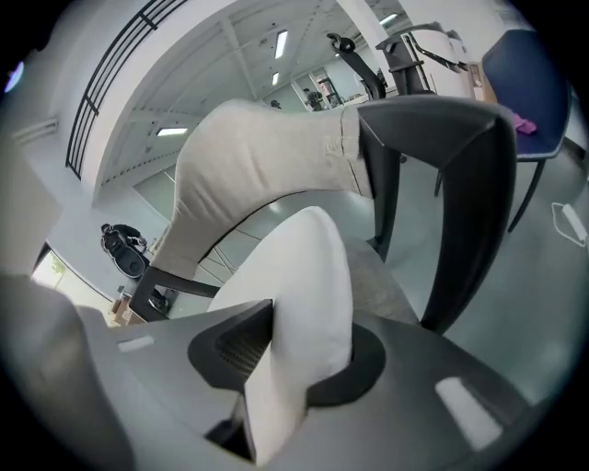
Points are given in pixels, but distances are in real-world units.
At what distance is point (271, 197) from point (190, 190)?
0.712 ft

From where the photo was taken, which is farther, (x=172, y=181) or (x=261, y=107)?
(x=172, y=181)

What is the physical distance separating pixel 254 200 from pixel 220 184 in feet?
0.320

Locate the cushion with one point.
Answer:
(304, 268)

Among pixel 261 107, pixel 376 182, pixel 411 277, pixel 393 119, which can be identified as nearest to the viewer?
pixel 393 119

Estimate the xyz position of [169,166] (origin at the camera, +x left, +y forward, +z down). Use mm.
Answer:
(4356, 3706, -2390)

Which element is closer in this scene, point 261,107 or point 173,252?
point 261,107

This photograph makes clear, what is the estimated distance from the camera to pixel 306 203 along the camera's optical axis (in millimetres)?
1276

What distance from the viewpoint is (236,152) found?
0.273 metres

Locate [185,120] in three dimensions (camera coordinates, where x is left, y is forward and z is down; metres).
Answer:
(2.918, 2.601, -3.072)

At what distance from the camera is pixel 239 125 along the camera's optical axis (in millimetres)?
233

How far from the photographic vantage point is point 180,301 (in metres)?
1.453

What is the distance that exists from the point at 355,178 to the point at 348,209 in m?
0.872

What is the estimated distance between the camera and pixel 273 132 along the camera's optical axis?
20.6 centimetres

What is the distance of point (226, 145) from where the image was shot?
0.881ft

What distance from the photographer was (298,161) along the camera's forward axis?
8.32 inches

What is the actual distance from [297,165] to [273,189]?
0.104m

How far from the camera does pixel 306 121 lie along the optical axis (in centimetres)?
15.2
